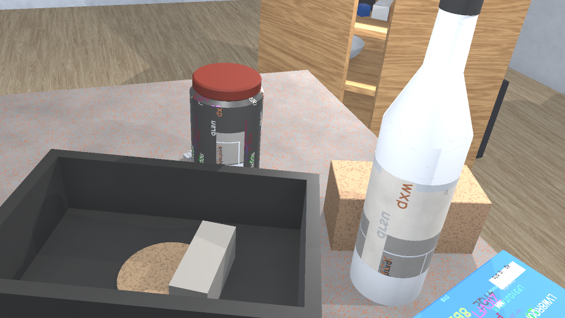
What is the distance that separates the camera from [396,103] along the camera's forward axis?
39.8cm

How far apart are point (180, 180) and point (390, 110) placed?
0.249m

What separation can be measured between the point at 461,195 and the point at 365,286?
0.147 m

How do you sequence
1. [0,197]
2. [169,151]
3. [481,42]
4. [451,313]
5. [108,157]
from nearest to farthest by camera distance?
[451,313] → [108,157] → [0,197] → [169,151] → [481,42]

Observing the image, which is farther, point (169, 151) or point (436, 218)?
point (169, 151)

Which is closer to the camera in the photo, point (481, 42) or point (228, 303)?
point (228, 303)

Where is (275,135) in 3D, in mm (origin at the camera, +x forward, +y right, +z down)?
(741, -10, -36)

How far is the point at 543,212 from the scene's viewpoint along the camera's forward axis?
171.2cm

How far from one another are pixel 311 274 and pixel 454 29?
0.224m

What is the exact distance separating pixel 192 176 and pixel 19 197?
0.168 meters

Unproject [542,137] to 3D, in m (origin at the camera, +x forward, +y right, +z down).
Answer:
(2.200, 1.201, -0.100)

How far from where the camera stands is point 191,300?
0.371 metres

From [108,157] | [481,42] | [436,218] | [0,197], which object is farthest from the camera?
[481,42]

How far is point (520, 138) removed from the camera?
2.173 metres

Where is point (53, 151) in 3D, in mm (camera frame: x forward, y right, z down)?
(528, -253, -9)

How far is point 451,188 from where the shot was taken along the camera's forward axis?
16.03 inches

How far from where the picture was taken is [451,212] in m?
0.513

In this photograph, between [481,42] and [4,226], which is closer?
[4,226]

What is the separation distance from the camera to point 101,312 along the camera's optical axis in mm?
369

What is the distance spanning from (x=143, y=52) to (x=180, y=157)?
2211 millimetres

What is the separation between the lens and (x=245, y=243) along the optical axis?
1.742ft

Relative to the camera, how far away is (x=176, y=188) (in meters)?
0.534

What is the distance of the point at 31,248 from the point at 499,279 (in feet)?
1.439
